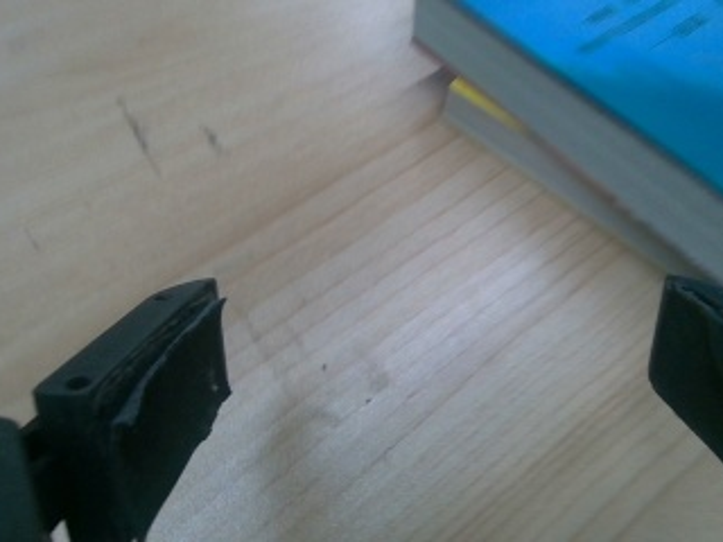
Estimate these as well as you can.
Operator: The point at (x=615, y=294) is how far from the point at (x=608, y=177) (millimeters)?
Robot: 34 millimeters
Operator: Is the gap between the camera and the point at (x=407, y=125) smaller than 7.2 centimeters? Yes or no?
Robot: no
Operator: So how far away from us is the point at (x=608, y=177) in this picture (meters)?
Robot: 0.13 meters
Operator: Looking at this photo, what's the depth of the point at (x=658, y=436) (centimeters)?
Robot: 12 centimeters
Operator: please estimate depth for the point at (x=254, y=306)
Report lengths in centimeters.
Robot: 14 centimeters
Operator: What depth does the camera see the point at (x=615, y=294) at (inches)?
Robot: 5 inches
